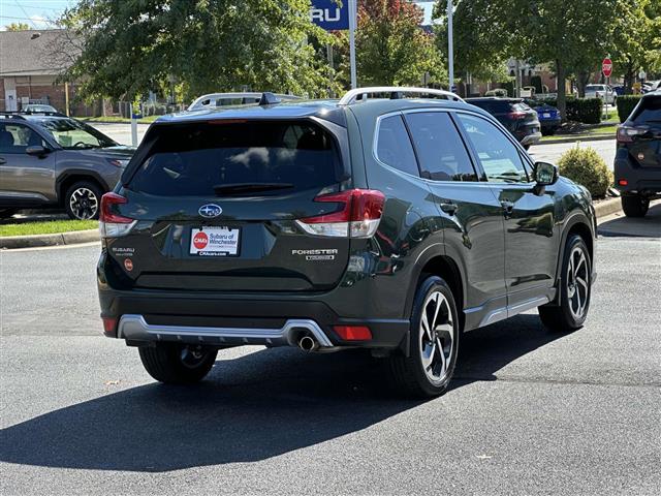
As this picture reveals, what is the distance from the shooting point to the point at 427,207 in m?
6.66

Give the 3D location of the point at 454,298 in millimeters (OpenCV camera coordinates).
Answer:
(777, 313, 7137)

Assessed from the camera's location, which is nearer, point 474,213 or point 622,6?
point 474,213

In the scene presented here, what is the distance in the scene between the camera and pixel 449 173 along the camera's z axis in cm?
718

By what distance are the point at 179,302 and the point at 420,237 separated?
141cm

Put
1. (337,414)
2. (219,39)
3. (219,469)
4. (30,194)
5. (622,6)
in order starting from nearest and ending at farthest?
(219,469), (337,414), (30,194), (219,39), (622,6)

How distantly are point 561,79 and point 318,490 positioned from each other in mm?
44707

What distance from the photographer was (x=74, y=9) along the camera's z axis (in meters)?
26.6

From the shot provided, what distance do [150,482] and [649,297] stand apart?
6148mm

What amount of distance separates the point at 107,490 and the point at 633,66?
64.0m

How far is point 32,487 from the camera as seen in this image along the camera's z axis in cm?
530

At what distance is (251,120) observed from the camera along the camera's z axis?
21.1 ft

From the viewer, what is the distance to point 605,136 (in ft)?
129

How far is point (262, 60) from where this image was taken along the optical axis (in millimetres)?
23250

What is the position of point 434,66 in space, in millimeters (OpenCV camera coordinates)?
(4699, -8205, 51719)

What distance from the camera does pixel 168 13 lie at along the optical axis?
73.1 ft

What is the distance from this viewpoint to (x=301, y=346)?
6.17 meters

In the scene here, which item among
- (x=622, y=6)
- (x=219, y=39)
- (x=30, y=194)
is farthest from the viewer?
(x=622, y=6)

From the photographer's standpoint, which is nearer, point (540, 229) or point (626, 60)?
point (540, 229)

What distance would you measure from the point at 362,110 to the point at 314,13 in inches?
776

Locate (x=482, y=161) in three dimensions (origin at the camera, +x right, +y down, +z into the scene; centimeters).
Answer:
(102, -58, 765)

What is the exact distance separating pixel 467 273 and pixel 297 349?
6.24 feet

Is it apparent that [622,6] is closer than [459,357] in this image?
No
